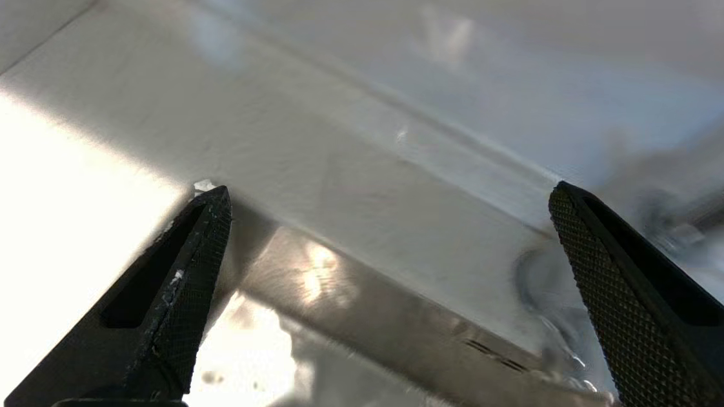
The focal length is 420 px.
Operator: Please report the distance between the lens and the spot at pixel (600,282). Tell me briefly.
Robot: Approximately 3.9 inches.
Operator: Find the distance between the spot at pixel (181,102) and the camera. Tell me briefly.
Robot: Roughly 12.2 inches.
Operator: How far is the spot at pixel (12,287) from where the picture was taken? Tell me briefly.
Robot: The camera is 9.2 inches from the spot at pixel (12,287).
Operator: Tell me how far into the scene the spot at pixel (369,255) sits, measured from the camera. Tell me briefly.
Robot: It's roughly 11.7 inches from the lens.
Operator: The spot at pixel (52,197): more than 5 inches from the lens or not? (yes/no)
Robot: yes
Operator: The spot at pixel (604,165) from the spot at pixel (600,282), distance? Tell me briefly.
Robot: They're about 8.4 inches apart.
